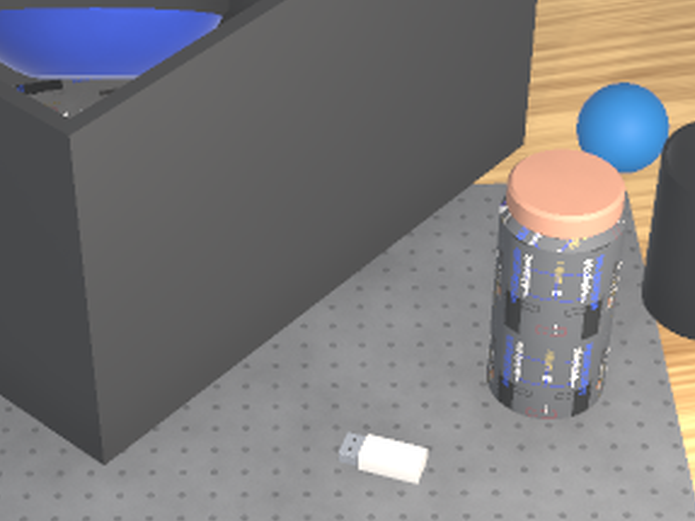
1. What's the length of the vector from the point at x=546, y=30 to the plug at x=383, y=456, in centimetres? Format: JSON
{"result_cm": 44.3}
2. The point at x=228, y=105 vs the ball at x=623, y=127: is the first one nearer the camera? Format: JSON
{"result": true}
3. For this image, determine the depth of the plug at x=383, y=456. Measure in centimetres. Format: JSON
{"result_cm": 101.5}
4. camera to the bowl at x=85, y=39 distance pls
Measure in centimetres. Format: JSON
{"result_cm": 105.6}
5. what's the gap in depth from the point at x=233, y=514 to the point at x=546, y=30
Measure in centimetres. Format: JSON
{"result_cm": 35.4}
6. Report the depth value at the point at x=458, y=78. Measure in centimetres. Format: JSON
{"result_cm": 114.2}
